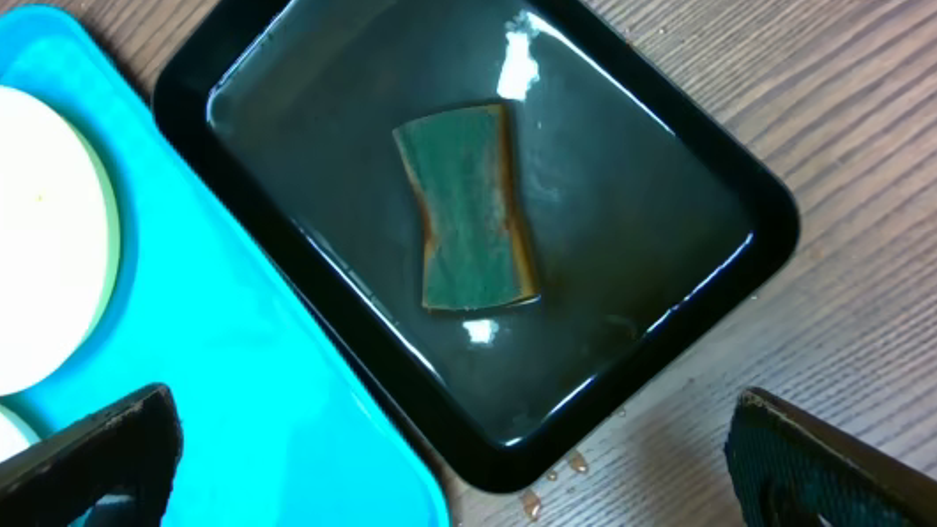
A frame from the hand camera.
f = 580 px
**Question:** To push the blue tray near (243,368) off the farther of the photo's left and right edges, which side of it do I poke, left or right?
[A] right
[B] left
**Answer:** B

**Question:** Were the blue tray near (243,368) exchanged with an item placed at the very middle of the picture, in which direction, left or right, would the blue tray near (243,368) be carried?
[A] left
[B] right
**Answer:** B

